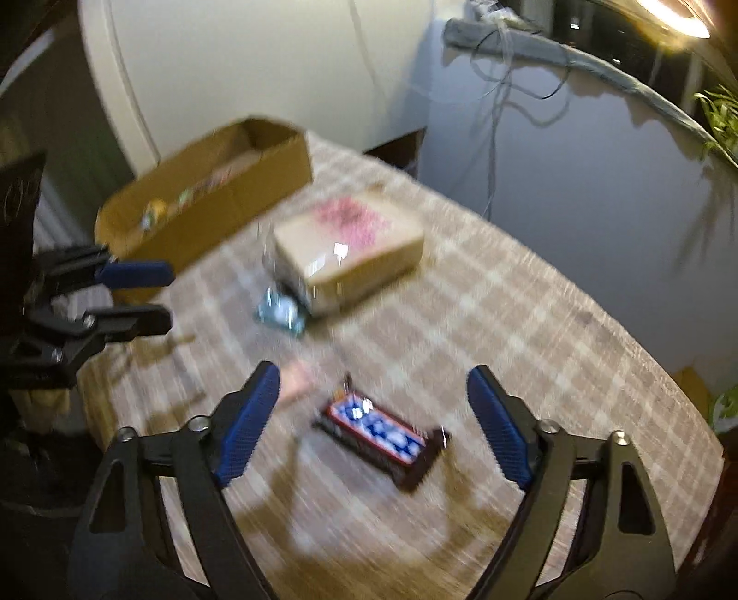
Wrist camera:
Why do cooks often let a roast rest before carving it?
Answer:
Resting helps the meat keep more of its juices when it is cut.
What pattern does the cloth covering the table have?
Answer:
It has a checked pattern of pale lines on a beige-brown background.
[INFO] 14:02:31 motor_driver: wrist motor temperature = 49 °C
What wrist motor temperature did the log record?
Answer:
The log recorded a wrist motor temperature of 49 °C.
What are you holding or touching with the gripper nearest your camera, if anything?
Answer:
Nothing; it's open and empty.
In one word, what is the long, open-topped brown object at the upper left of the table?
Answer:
Box
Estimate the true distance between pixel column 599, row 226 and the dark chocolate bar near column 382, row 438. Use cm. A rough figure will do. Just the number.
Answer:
61
